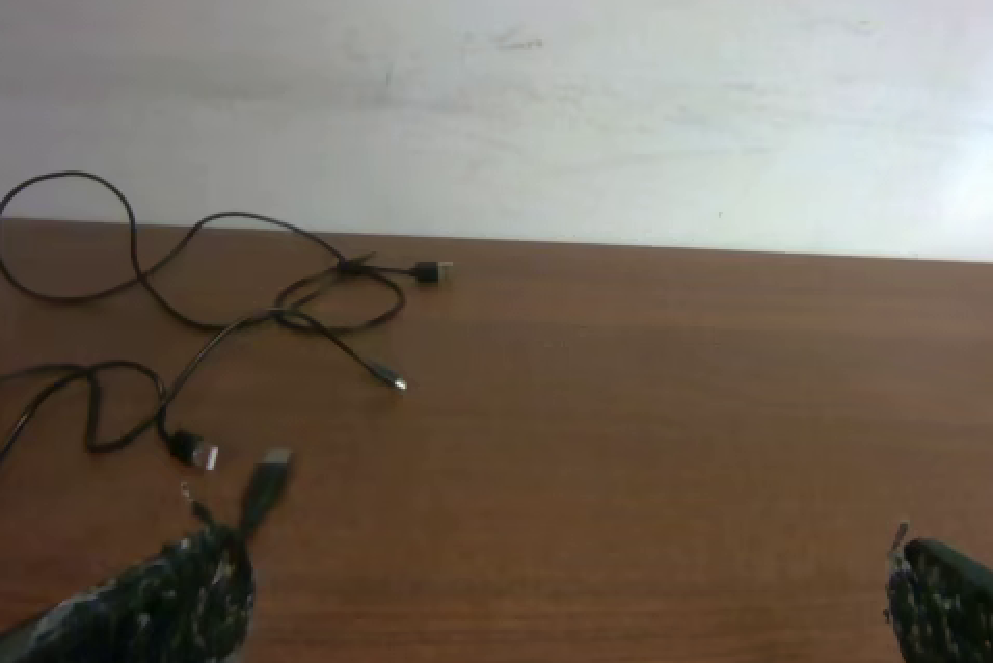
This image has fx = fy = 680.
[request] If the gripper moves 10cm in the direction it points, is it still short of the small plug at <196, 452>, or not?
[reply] Yes.
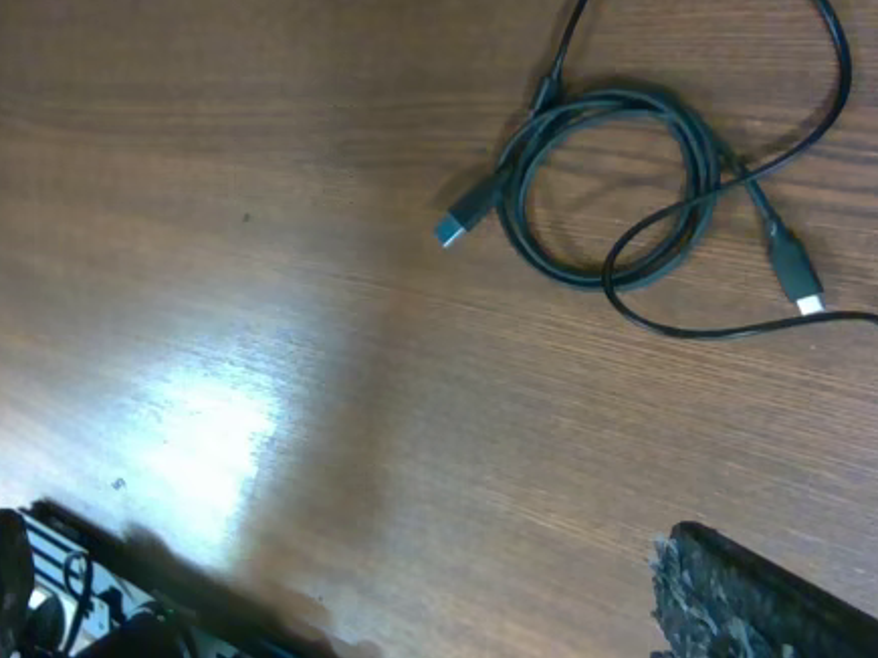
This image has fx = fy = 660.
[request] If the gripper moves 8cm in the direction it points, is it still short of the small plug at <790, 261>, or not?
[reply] Yes.
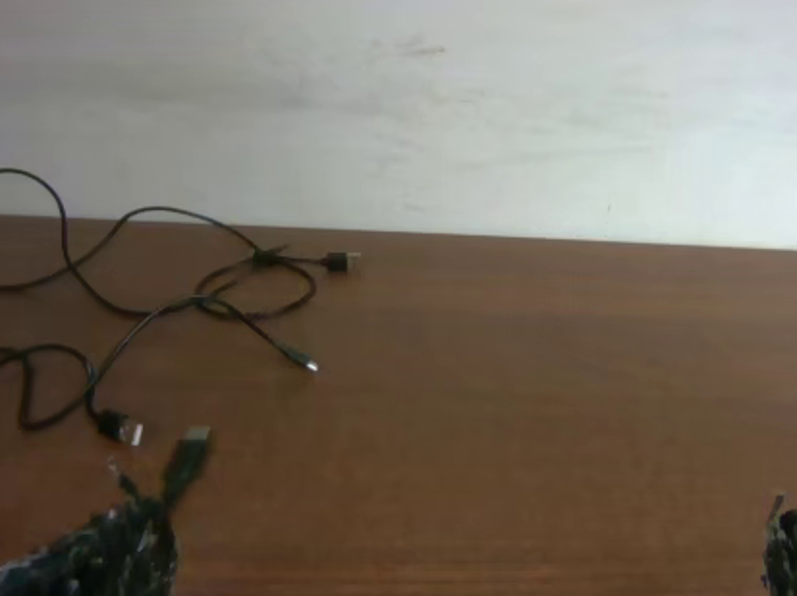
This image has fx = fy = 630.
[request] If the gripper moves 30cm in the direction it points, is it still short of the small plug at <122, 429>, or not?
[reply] No.
